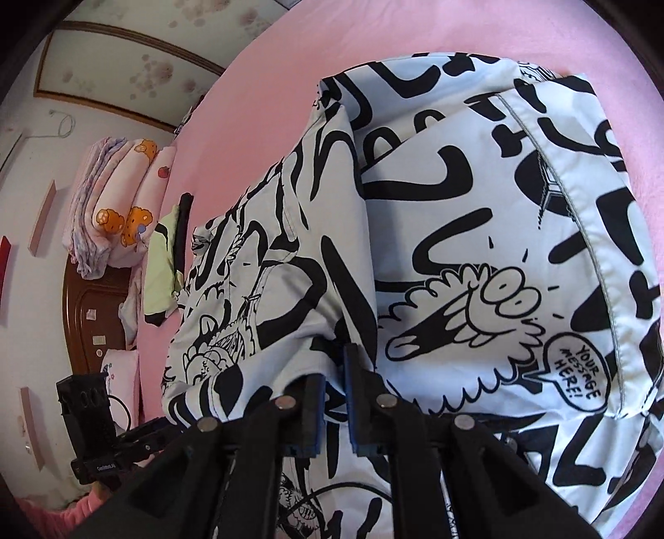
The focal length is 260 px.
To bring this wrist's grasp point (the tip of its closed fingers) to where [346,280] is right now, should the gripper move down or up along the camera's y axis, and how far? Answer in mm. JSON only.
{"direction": "up", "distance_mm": 40}

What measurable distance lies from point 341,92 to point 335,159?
8.8 cm

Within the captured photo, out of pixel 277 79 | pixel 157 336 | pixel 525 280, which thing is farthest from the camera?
pixel 157 336

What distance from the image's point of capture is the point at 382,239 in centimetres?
18.7

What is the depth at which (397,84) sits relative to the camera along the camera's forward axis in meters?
0.167

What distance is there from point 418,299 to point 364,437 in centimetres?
11.2

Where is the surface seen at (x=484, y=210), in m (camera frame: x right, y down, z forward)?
(0.096, -0.047, 0.137)

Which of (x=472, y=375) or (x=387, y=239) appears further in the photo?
(x=387, y=239)

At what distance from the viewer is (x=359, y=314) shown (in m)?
0.135

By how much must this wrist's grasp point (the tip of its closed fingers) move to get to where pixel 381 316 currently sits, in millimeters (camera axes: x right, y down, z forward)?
(33, -15, 49)

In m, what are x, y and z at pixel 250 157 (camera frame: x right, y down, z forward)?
(-0.142, -0.222, 0.386)

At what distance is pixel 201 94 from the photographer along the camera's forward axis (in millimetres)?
1411

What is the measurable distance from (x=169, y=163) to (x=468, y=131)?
1.411 meters

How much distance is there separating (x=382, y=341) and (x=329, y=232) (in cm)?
8.3

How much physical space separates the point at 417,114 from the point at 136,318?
1252 millimetres

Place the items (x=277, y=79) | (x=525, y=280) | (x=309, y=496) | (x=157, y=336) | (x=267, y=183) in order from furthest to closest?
1. (x=157, y=336)
2. (x=277, y=79)
3. (x=267, y=183)
4. (x=309, y=496)
5. (x=525, y=280)

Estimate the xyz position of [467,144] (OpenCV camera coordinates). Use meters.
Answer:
(0.093, -0.098, 0.140)

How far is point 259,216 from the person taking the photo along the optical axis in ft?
0.951

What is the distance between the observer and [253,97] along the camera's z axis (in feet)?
1.519

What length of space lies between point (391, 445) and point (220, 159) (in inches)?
23.85

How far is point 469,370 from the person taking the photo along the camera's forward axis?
133 mm

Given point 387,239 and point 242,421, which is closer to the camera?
point 242,421

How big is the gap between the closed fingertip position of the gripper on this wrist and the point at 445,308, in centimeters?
7.7

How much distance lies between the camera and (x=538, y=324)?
0.109m

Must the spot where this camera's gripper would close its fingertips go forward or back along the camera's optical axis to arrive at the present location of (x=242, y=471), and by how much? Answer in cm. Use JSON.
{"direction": "back", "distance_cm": 7.9}

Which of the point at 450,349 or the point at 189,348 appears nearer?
the point at 450,349

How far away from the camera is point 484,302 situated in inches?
5.30
